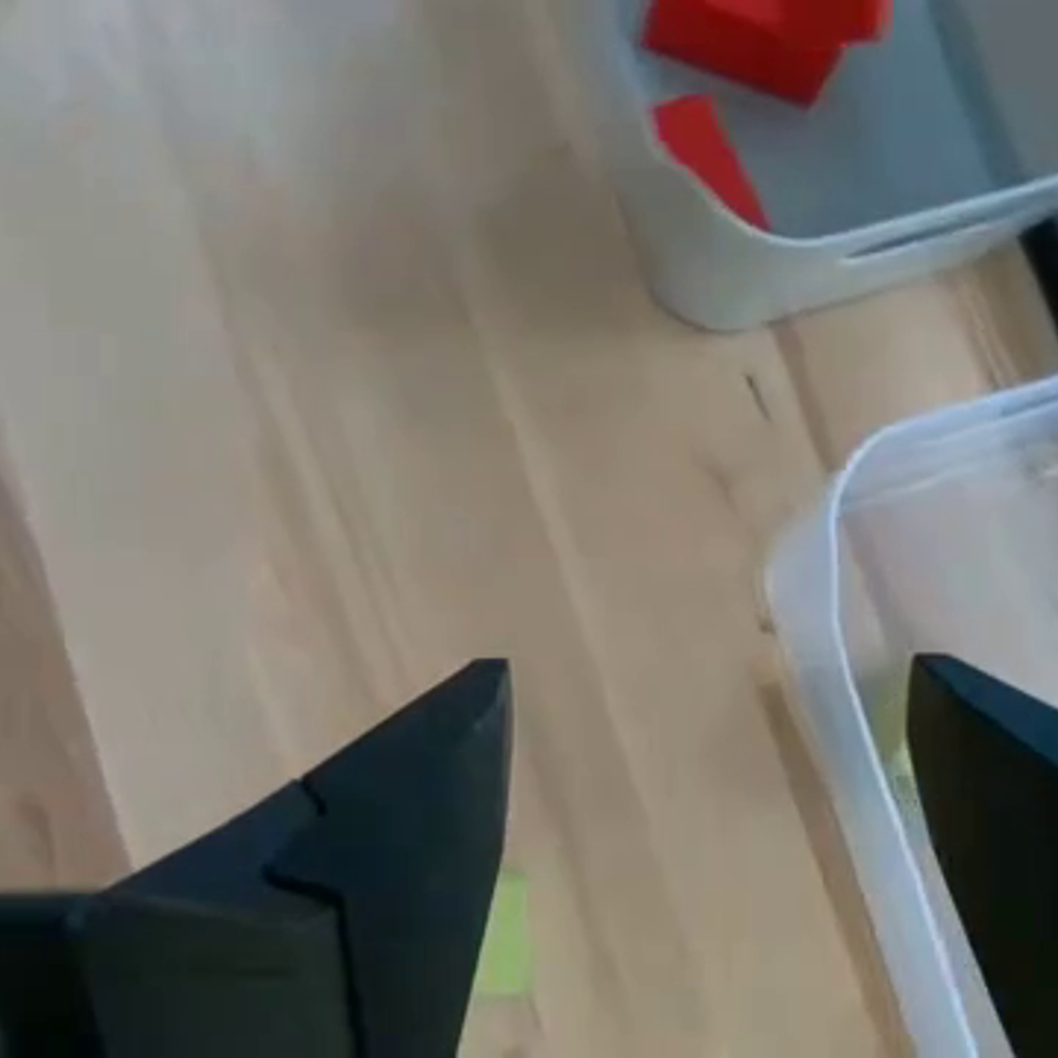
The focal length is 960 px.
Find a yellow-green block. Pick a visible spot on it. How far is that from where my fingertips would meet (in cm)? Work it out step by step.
Where the fingertips would meet: pixel (721, 692), depth ≈ 10.9 cm
Yellow-green block: pixel (504, 980), depth ≈ 26.5 cm
Forward = object depth − fingertip depth = 26.5 − 10.9 = 15.6 cm
Right of the fingertips ≈ -4.6 cm
Down from the fingertips ≈ 10.7 cm
Distance = √(forward² + right² + down²) = √(15.6² + (-4.6)² + 10.7²) = 19.5 cm
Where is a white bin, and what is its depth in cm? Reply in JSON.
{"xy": [1012, 92], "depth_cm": 31.2}
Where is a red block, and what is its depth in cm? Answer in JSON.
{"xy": [686, 119], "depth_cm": 29.7}
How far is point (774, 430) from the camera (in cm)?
30.3
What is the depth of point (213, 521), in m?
0.270
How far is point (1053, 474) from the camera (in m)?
0.317
